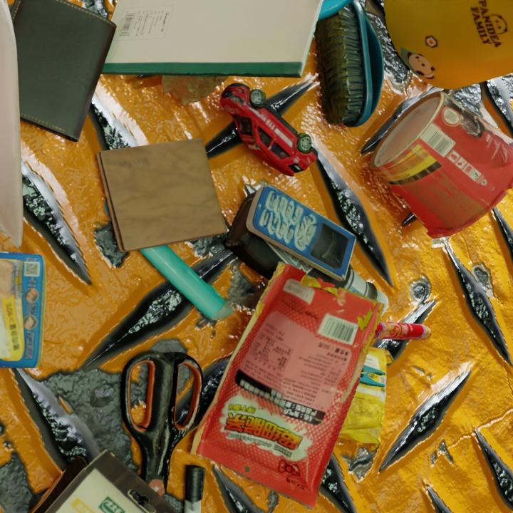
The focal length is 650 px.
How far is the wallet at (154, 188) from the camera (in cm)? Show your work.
Opposite edges: (107, 203), (213, 182)
Real size ≈ 10.5 cm
Apparent size = √((213 − 107)² + (203 − 182)²) = 108 px
Depth = focal length × real size / apparent size = 650 × 10.5 / 108 = 63.2 cm
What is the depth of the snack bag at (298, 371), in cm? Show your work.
Opposite edges: (331, 285), (250, 479)
Real size ≈ 20.0 cm
Apparent size = √((331 − 250)² + (479 − 285)²) = 210 px
Depth = focal length × real size / apparent size = 650 × 20.0 / 210 = 61.9 cm
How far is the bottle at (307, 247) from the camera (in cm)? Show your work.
Opposite edges: (235, 216), (388, 307)
Real size ≈ 18.7 cm
Apparent size = √((388 − 235)² + (307 − 216)²) = 178 px
Depth = focal length × real size / apparent size = 650 × 18.7 / 178 = 68.3 cm
